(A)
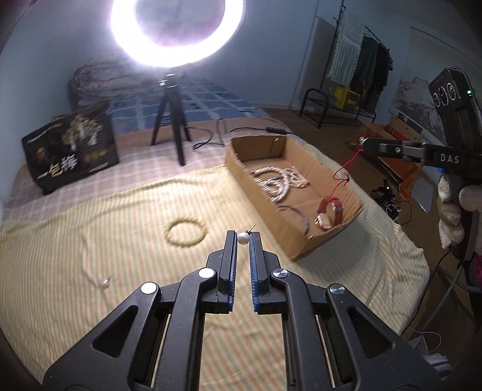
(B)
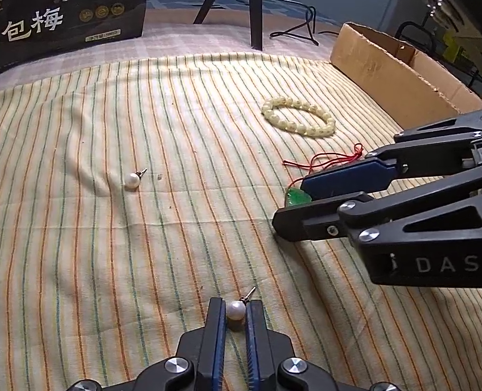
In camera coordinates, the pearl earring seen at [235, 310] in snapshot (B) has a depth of 11.7 cm.
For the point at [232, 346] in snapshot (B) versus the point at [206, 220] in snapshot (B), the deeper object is the point at [206, 220] in snapshot (B).
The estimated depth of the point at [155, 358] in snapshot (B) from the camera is 10.1 cm.
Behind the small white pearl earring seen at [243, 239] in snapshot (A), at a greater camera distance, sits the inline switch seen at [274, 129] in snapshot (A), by 48.2 cm.
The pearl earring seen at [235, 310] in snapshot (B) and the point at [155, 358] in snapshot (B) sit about 3.9 cm from each other.
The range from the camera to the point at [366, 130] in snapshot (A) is 135.6 cm.
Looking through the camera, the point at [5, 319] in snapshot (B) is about 9.2 cm away.
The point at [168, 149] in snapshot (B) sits 18.5 cm from the camera.
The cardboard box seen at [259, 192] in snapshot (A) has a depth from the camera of 28.3 cm.
